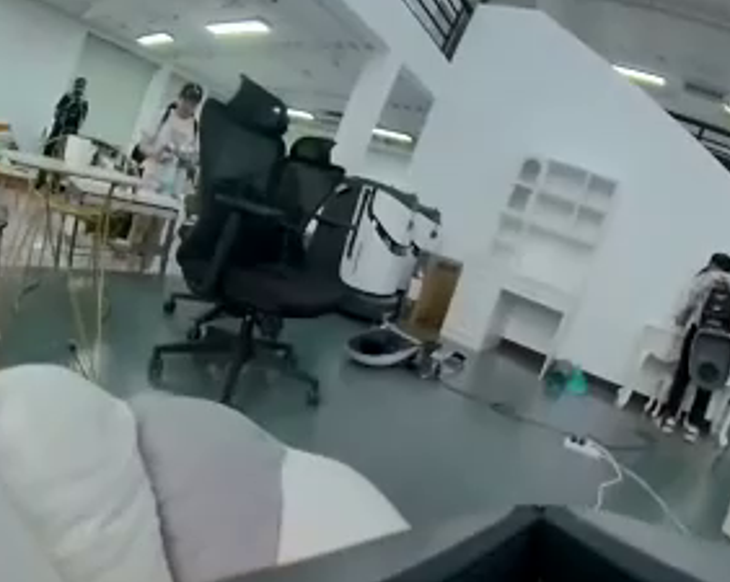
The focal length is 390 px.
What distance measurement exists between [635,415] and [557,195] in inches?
85.04

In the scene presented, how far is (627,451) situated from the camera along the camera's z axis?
1770 mm

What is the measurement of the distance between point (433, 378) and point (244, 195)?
4.608 ft

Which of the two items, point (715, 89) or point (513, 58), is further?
point (715, 89)

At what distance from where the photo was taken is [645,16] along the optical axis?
16.442ft

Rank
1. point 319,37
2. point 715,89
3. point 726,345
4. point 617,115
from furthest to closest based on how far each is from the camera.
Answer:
point 715,89 > point 319,37 > point 617,115 > point 726,345

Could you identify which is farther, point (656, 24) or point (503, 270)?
point (656, 24)

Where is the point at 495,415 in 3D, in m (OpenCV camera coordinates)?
(0.667, 0.680, 1.977)

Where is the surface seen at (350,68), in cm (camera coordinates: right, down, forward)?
(-33.6, -273.5, 480.0)

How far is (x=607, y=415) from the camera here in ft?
7.597

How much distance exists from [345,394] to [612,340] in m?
2.606

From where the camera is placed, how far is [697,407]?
2255mm

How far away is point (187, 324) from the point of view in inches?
87.24

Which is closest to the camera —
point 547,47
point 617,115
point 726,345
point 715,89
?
point 726,345

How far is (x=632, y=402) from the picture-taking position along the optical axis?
2760 mm

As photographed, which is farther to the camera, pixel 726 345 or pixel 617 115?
pixel 617 115

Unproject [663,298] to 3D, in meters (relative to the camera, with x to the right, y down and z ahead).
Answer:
(2.616, 0.038, 2.787)

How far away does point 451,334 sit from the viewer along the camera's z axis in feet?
11.297

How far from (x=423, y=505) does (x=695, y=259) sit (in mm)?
3271

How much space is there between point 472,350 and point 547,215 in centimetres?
150.4

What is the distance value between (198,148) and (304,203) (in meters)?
0.990

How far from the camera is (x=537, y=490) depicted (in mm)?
1304

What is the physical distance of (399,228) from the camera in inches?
126.12
